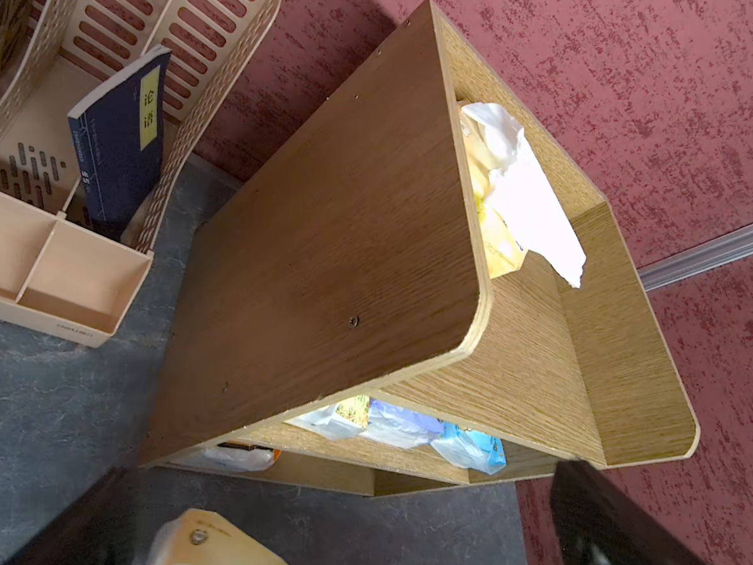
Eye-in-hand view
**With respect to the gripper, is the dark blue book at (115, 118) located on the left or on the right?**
The dark blue book at (115, 118)? left.

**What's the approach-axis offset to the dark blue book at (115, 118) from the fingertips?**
Around 34 centimetres to go.

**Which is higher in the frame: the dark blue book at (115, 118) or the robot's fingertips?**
The dark blue book at (115, 118) is higher in the frame.

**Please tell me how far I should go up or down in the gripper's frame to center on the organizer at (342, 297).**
Go 6 centimetres down.

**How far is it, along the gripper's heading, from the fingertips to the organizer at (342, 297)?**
About 16 centimetres, forward only.

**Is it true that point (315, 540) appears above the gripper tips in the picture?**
No.

